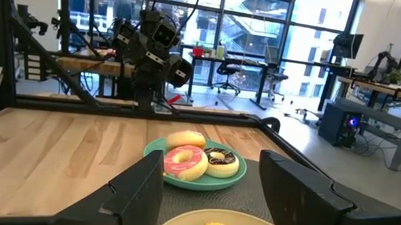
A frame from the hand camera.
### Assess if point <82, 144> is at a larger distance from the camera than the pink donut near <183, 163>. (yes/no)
Yes

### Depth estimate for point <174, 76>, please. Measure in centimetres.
60.3 cm

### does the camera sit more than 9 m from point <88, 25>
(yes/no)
No

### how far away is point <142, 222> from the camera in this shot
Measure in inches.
2.9 in

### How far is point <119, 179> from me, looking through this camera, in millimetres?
77 mm

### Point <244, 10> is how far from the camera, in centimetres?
456.2 cm

